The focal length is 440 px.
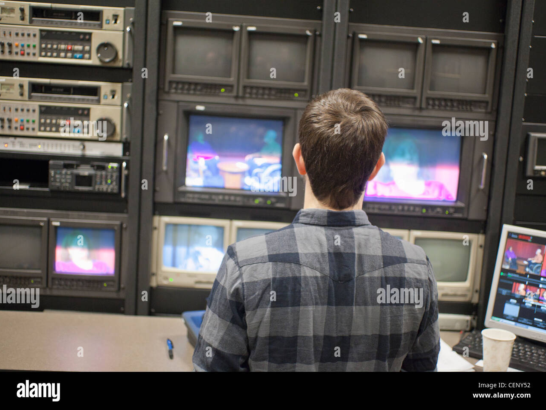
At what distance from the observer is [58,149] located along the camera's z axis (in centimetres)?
189

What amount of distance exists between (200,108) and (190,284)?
0.75m

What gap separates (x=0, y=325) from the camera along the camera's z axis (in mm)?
1650

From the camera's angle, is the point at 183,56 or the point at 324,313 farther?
the point at 183,56

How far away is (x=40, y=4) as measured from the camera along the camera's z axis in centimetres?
184

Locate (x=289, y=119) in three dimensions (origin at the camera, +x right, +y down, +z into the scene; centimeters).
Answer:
(7, -36, 187)

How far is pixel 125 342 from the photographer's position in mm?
1558

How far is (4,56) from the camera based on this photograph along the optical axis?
72.3 inches

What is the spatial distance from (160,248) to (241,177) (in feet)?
1.53

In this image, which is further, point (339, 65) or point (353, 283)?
point (339, 65)

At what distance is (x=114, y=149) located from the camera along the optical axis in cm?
189

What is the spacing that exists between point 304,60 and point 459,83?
2.20ft

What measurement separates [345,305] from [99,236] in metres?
1.43

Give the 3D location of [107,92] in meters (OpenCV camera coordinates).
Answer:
(-0.70, -0.47, 1.87)

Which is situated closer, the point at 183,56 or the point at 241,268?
the point at 241,268

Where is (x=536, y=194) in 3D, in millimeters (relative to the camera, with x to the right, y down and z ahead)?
(1140, -43, 1911)

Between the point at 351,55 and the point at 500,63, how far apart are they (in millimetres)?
634

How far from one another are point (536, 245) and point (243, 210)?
114cm

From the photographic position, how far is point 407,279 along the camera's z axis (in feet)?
2.66

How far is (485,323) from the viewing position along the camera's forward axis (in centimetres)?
171

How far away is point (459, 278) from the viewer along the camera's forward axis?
198cm
